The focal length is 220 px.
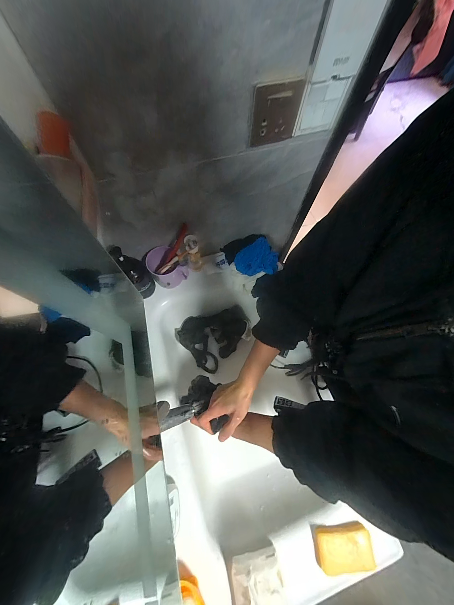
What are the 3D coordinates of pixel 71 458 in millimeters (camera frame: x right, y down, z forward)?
(-348, 349, 495)

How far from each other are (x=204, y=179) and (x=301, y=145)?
0.21 metres

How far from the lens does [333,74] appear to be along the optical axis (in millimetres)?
342

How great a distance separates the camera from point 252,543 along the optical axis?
18.12 inches

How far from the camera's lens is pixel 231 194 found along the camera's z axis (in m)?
0.52

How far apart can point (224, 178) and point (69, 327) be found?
53.8cm

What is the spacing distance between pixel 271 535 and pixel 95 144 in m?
0.81

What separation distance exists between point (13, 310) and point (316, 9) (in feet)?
2.46

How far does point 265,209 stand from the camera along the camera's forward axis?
0.60 m

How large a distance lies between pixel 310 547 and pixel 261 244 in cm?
68.2

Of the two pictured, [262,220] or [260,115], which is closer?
[260,115]

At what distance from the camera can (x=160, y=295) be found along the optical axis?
0.64 m

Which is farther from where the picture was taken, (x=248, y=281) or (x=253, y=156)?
(x=248, y=281)

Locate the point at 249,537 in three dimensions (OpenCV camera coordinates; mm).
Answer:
(47, 502, 470)

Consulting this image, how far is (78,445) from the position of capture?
510 mm

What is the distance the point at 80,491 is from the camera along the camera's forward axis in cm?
36.4

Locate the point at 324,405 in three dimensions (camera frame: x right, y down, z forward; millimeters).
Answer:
(162, 171, 367)

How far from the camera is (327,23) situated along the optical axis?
11.42 inches

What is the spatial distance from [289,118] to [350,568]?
2.759 feet

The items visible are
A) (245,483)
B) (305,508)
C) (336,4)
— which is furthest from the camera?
(245,483)

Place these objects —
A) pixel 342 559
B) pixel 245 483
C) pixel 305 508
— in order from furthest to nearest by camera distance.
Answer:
pixel 245 483 → pixel 305 508 → pixel 342 559

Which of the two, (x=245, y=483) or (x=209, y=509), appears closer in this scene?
(x=209, y=509)

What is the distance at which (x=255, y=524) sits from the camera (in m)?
0.49
